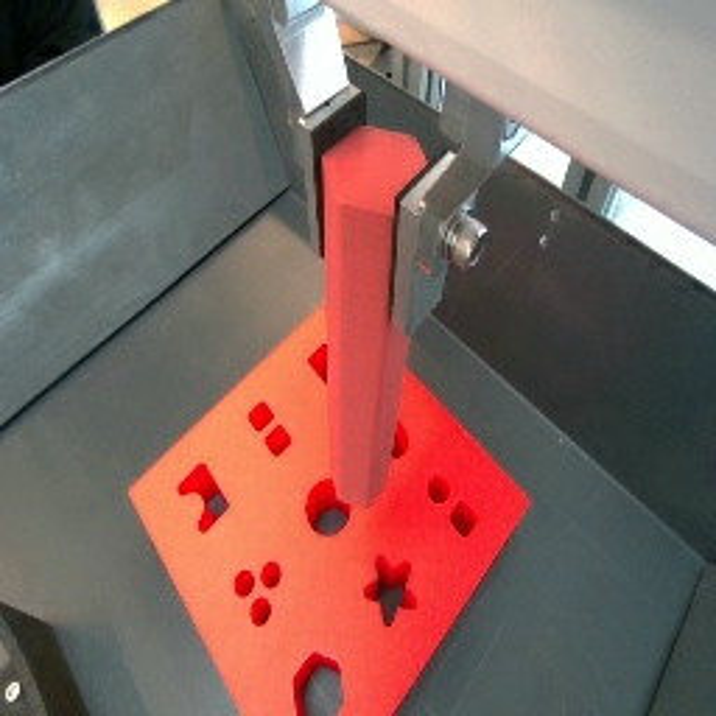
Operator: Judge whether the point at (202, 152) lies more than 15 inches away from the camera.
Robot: Yes.
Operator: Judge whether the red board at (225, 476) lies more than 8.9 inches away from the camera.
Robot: Yes.
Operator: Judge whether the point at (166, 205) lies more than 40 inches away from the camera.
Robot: No.
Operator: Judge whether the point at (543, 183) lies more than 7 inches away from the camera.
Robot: Yes.
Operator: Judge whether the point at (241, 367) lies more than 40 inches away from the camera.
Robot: No.
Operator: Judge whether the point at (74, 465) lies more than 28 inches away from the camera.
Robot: No.
